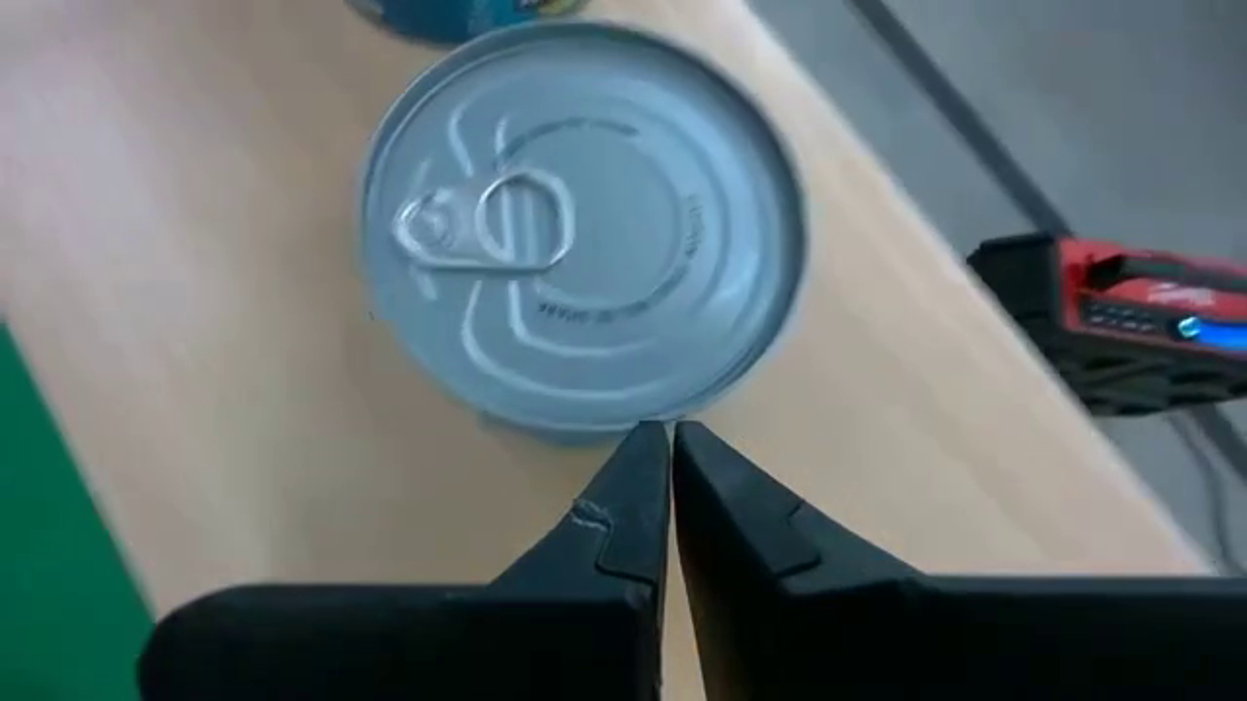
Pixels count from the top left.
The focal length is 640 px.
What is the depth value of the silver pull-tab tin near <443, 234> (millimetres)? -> The depth is 136 mm.
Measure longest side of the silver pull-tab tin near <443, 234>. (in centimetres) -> I make the silver pull-tab tin near <443, 234> about 3.9 cm.
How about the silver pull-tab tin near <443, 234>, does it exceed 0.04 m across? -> No.
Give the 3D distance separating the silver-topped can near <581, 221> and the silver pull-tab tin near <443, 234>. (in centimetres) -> Around 3.0 cm, point to point.
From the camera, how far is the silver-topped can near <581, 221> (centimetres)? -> 13.5 cm.
